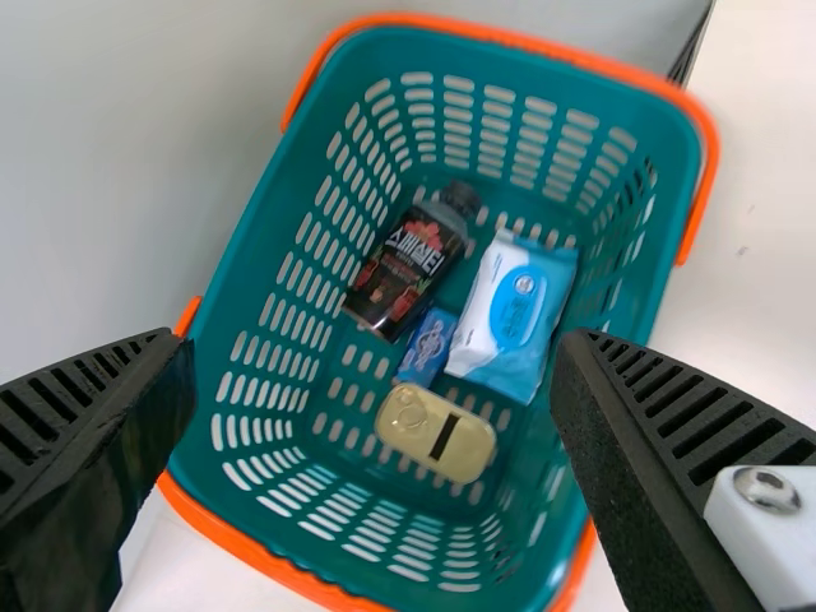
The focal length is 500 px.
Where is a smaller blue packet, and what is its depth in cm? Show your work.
Location: (426, 353)
Endpoints: (410, 340), (447, 355)
Apparent span = sqrt((447 - 410)^2 + (355 - 340)^2) = 40 px
Actual span ≈ 3.7 cm
Distance from the camera = focal length * actual span / apparent span = 500 * 3.7 / 40 = 46.2 cm
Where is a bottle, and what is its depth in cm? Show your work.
Location: (398, 277)
Endpoints: (366, 325), (466, 184)
Apparent span = sqrt((466 - 366)^2 + (325 - 184)^2) = 173 px
Actual span ≈ 16.4 cm
Distance from the camera = focal length * actual span / apparent span = 500 * 16.4 / 173 = 47.4 cm
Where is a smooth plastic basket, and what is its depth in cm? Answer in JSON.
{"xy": [582, 152], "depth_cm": 40.7}
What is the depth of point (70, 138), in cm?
47.9
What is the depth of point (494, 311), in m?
0.44
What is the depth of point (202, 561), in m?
0.38
